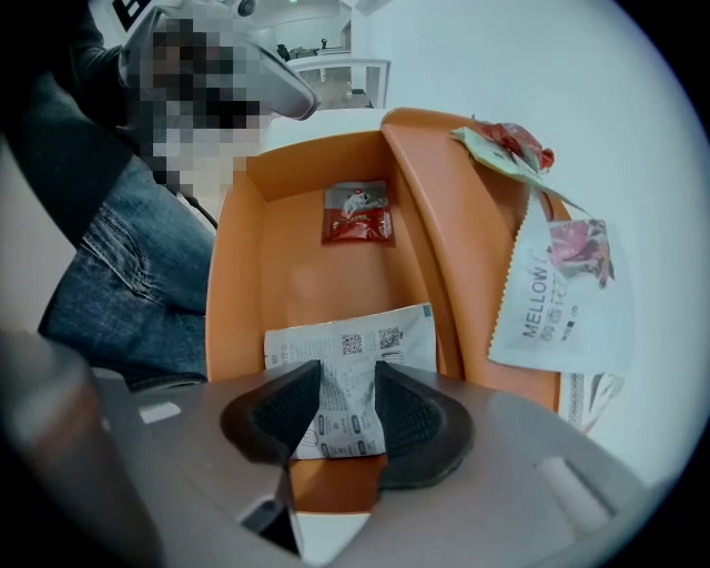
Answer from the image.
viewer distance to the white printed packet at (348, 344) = 0.108 m
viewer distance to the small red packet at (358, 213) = 0.141 m
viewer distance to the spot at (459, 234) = 0.069 m
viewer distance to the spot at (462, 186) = 0.079 m
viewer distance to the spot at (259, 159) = 0.110 m
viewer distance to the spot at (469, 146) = 0.078 m
